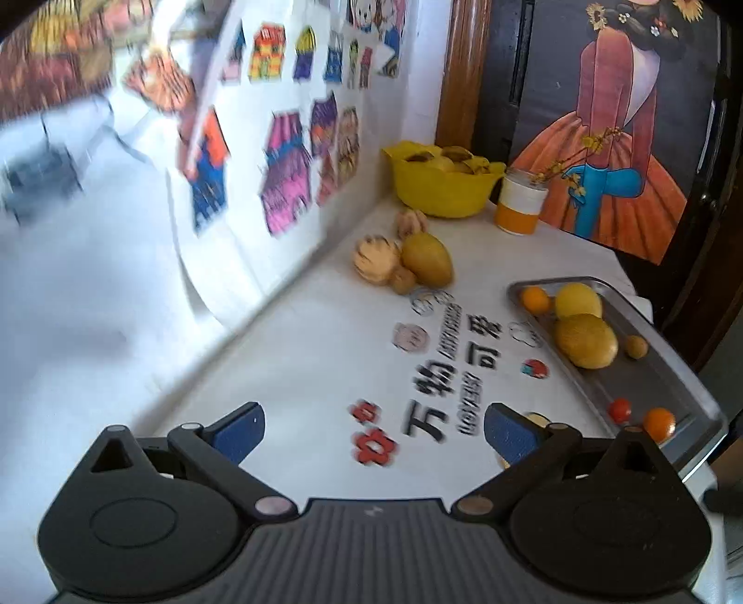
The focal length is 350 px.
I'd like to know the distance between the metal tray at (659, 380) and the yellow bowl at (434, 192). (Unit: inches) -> ~16.4 in
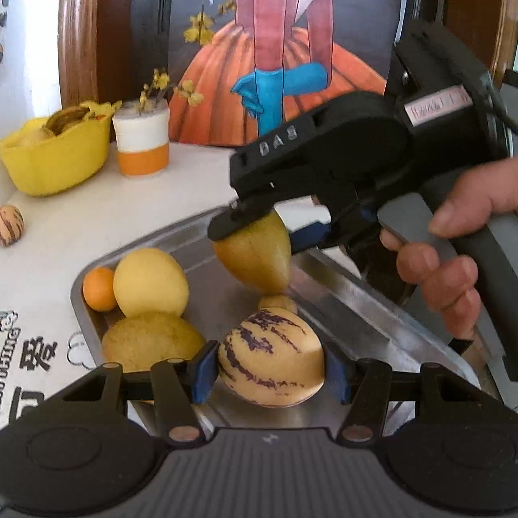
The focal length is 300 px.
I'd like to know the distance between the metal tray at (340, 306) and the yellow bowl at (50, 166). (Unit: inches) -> ~15.1 in
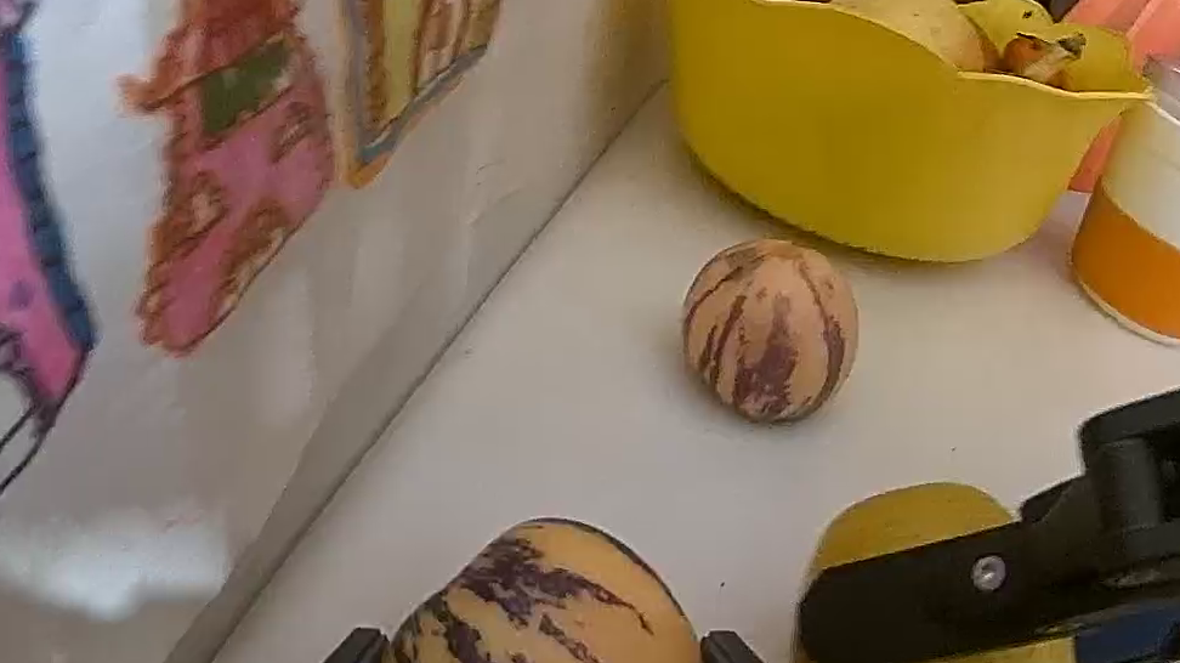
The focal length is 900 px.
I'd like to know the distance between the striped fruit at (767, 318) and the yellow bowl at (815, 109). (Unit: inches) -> ~3.6 in
